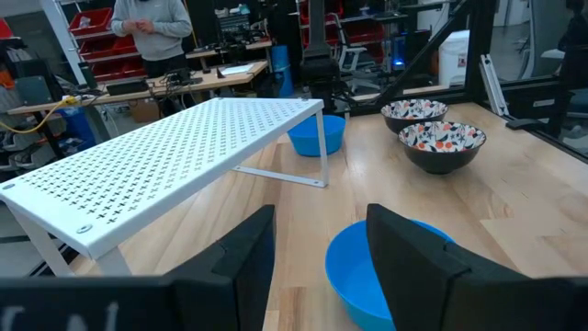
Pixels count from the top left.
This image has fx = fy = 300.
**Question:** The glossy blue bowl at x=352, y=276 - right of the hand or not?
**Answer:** Yes.

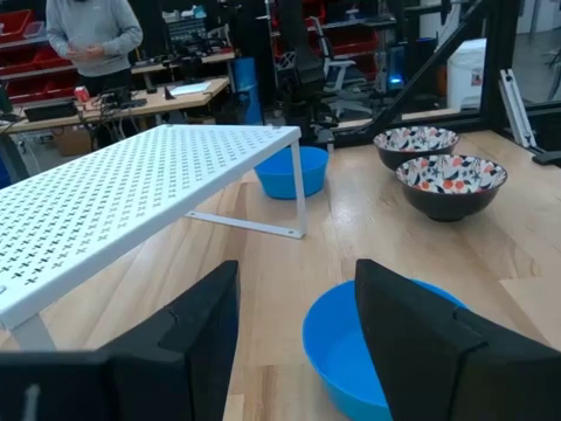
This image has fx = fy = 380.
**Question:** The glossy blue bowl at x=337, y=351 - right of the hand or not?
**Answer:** Yes.

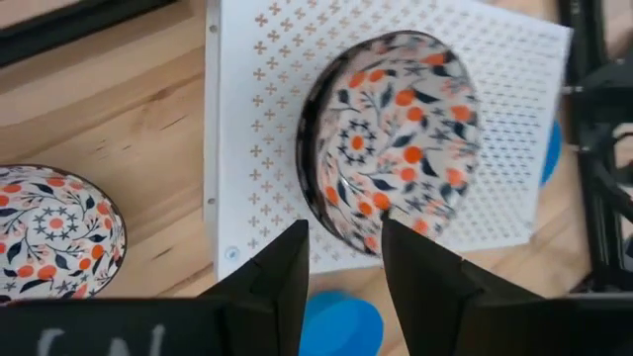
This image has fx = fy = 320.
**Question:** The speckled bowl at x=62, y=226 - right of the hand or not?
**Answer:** No.

